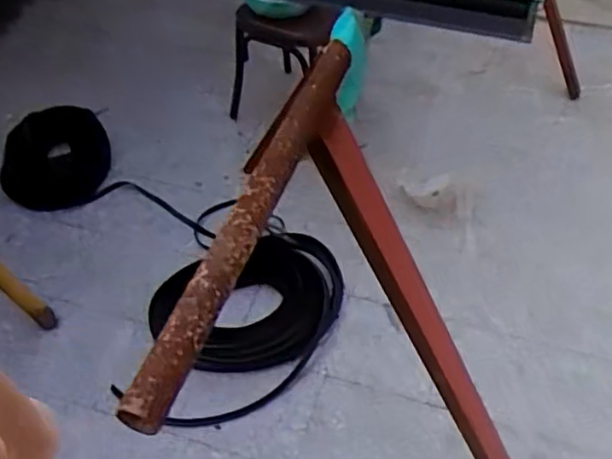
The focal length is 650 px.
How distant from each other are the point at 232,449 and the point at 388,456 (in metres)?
0.418

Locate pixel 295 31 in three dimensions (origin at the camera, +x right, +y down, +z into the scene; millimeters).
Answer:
(-36, -701, 2320)

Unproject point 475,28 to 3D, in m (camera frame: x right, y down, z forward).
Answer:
(0.284, -0.338, 1.100)

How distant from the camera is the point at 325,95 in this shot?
1.028 m

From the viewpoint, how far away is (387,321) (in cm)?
202.0

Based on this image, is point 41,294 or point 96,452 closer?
point 96,452

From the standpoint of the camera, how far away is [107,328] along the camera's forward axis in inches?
84.25

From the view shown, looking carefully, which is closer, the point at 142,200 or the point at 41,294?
the point at 41,294

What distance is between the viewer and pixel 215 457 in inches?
68.89

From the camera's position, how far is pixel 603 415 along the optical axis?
5.871 feet

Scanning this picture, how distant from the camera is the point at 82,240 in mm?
2392

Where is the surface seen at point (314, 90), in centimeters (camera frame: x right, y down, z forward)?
(1.3, -21.7, 102.1)

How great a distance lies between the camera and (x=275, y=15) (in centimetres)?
231.7

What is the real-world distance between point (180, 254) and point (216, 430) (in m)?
0.698

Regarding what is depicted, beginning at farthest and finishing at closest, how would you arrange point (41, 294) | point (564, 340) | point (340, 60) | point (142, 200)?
point (142, 200), point (41, 294), point (564, 340), point (340, 60)

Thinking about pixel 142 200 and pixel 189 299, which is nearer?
pixel 189 299

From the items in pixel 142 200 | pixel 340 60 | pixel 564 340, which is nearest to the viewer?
pixel 340 60

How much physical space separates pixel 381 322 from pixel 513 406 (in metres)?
0.445

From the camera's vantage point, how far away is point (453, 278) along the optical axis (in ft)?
6.939

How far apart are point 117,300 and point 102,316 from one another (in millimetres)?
74

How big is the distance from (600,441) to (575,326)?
0.354 metres

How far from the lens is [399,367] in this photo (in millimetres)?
1902

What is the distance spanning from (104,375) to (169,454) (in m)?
0.369
